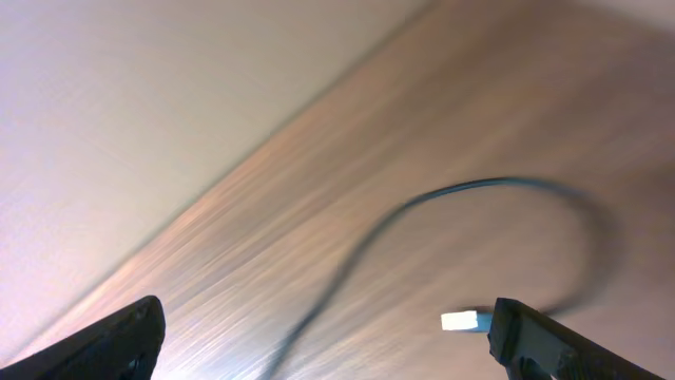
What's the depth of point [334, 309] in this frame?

The camera is 30 centimetres from point [334, 309].

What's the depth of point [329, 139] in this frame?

The camera is 38 centimetres from point [329, 139].

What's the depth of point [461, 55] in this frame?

The camera is 36 centimetres from point [461, 55].

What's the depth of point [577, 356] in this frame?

The camera is 7 centimetres from point [577, 356].

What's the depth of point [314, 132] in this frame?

The camera is 40 centimetres from point [314, 132].

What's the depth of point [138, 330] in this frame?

The camera is 8 centimetres from point [138, 330].

